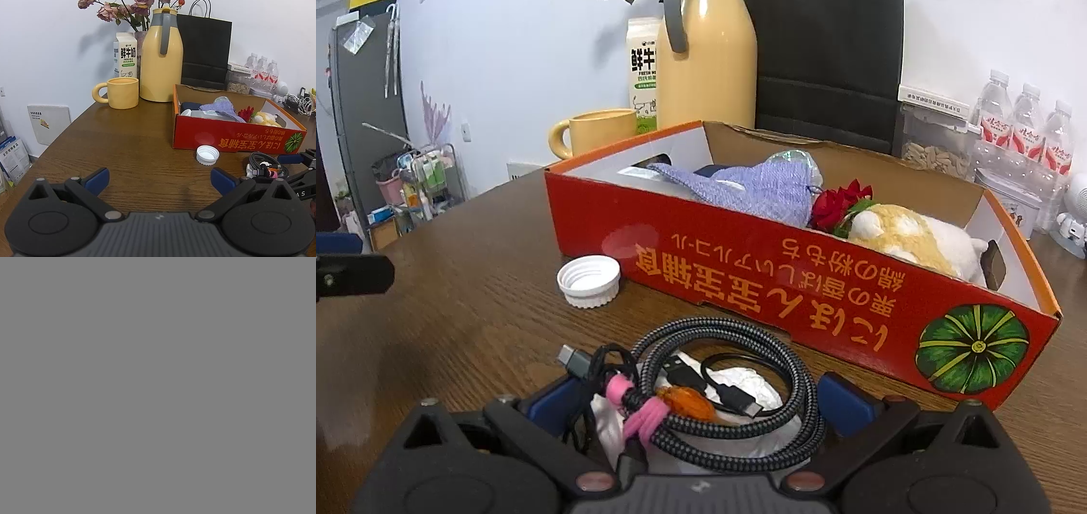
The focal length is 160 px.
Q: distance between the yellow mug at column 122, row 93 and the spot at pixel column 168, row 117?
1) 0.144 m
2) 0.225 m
1) 0.144 m
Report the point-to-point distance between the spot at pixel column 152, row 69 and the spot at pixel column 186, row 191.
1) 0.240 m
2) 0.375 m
2) 0.375 m
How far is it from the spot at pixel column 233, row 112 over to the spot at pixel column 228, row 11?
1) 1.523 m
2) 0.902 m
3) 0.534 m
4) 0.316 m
3) 0.534 m
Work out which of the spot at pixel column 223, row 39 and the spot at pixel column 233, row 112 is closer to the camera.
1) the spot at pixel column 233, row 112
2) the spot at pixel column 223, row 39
1) the spot at pixel column 233, row 112
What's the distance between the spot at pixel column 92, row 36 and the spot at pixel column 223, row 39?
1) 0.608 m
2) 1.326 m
1) 0.608 m
